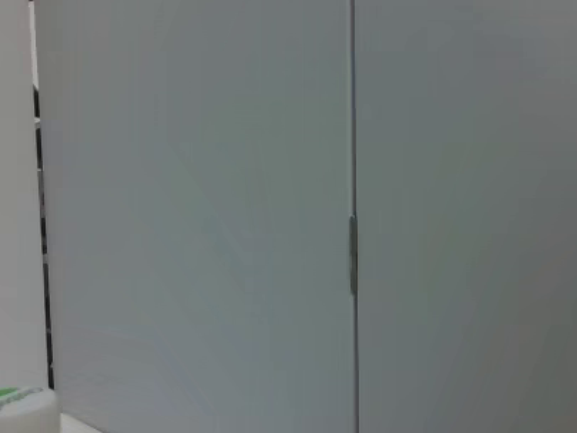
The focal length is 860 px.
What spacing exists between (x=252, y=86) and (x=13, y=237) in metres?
0.347

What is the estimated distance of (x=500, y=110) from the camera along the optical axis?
0.420 metres

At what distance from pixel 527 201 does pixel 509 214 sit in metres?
0.013

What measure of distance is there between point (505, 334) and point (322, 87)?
183mm

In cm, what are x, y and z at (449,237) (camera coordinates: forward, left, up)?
(45.2, -8.5, -1.1)

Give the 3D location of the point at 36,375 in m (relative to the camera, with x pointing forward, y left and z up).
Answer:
(0.834, 0.235, -0.149)

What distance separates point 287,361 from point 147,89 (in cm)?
23.8

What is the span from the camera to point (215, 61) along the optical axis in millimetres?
593

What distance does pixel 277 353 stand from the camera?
1.881ft

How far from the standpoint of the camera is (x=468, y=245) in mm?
444

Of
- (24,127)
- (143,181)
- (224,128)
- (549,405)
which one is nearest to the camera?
(549,405)

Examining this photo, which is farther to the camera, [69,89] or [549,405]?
[69,89]

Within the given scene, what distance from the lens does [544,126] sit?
0.402m

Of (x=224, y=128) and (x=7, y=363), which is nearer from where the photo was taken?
(x=224, y=128)

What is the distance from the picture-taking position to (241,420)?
61.2 centimetres

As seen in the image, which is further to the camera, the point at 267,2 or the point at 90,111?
the point at 90,111

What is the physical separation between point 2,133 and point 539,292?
544mm

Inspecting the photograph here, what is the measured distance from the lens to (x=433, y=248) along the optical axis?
0.462 meters

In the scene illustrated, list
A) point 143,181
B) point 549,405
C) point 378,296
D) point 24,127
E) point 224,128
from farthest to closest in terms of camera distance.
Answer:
point 24,127, point 143,181, point 224,128, point 378,296, point 549,405

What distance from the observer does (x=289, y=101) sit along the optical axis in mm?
539

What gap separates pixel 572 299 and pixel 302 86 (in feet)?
0.705

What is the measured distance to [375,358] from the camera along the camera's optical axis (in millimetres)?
505

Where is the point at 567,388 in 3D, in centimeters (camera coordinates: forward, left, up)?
(40.7, -13.4, -8.2)
